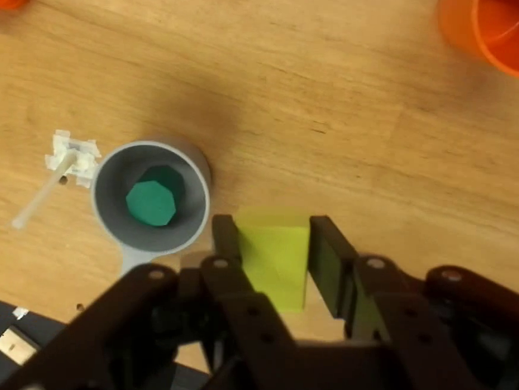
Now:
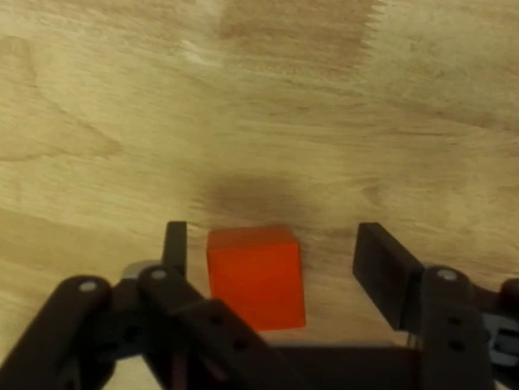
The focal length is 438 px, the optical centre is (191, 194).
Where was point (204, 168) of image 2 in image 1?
out of view
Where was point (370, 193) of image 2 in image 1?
out of view
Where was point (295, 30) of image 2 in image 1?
out of view
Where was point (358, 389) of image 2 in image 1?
on the gripper
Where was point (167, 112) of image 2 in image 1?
out of view
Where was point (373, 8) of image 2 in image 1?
out of view
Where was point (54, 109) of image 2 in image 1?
out of view
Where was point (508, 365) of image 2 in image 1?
on the gripper
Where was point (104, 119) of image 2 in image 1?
out of view
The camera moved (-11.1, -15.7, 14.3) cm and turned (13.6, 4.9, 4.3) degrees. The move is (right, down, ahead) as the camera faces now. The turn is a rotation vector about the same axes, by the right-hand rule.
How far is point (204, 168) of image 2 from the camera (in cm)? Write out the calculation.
Same point in image 1: out of view, so can't triangulate
Depth: about 17.9 cm
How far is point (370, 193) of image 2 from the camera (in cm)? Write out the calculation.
Same point in image 1: out of view, so can't triangulate
Depth: about 17.6 cm
